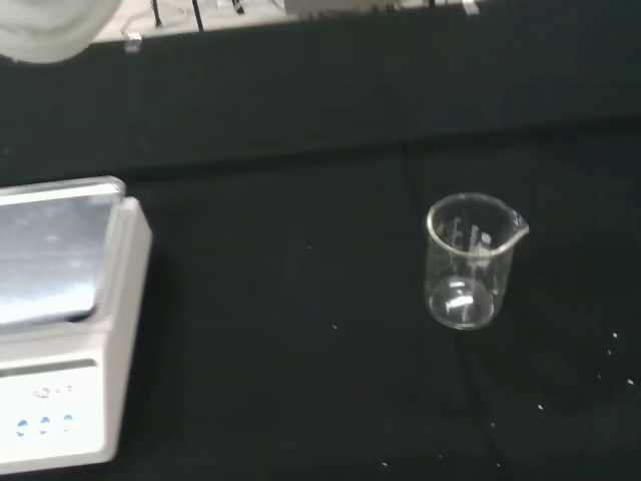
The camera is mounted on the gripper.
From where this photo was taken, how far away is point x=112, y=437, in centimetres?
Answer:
44.0
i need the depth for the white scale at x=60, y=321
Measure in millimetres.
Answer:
444
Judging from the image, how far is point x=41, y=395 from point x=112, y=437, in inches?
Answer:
2.3
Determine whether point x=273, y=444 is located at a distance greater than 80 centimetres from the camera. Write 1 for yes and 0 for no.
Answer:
0
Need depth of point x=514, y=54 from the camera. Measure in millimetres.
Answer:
780
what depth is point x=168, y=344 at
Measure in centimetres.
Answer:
50.6
